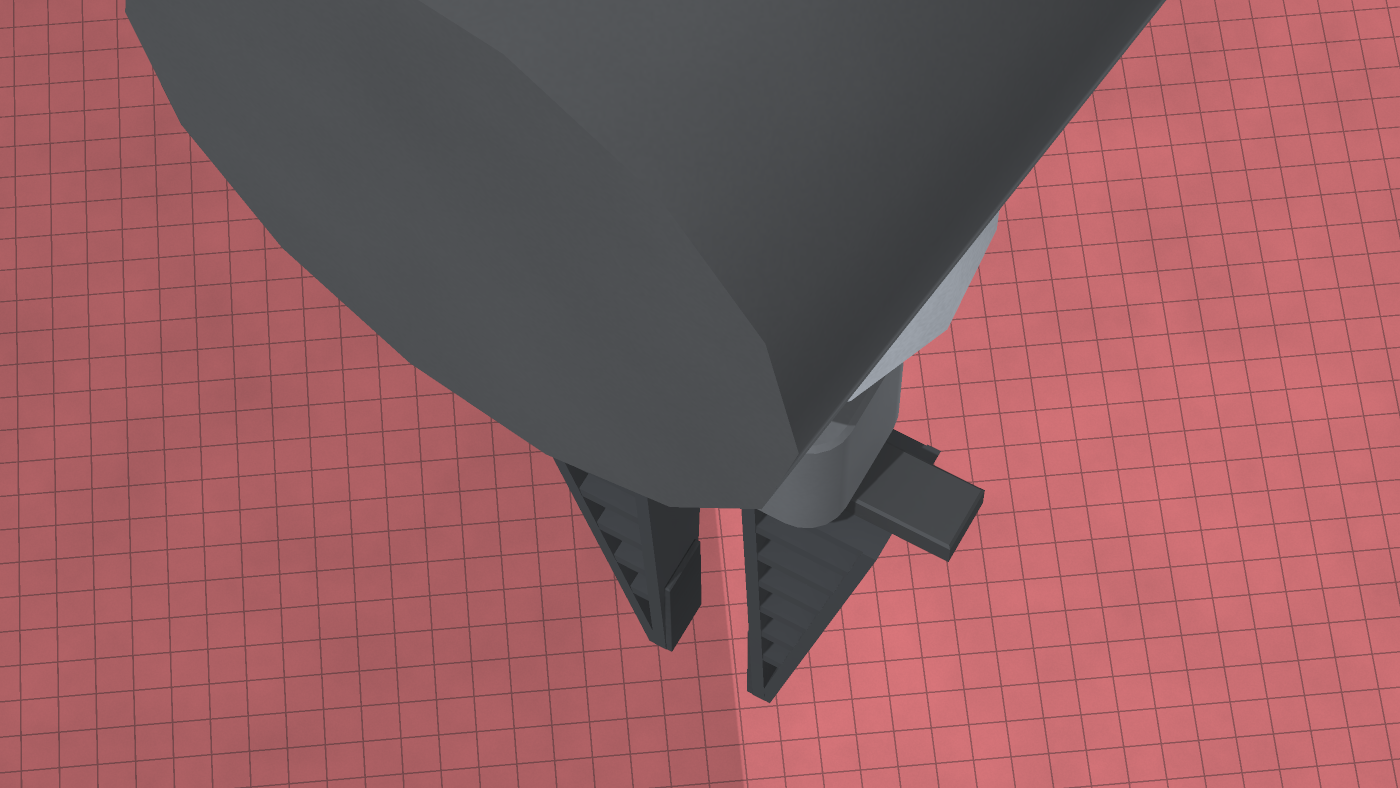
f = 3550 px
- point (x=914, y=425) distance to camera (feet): 6
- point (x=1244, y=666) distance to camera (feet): 6
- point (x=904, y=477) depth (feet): 2
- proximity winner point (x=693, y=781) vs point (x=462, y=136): point (x=462, y=136)
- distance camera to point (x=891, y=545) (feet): 6
